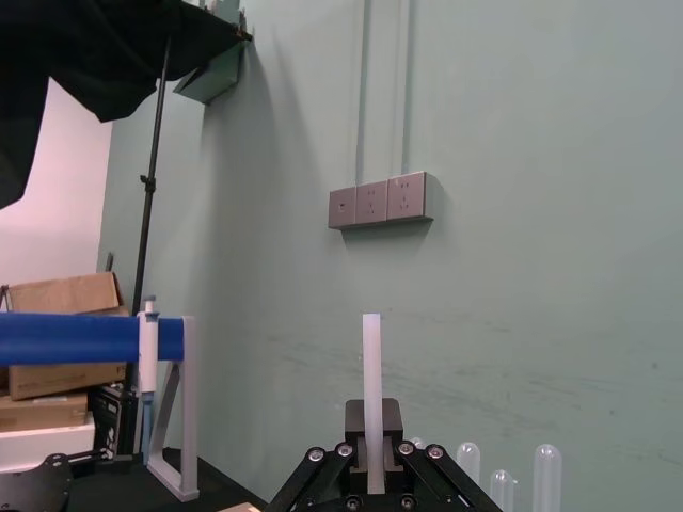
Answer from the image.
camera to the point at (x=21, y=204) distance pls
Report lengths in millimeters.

2183 mm.

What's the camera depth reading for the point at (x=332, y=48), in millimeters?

1087 mm.

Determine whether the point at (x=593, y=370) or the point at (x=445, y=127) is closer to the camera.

The point at (x=593, y=370).

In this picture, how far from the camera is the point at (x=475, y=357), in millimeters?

717 mm.

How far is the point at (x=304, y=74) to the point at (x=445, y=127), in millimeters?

538 mm.

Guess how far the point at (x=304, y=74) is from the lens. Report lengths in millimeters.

1166 mm.

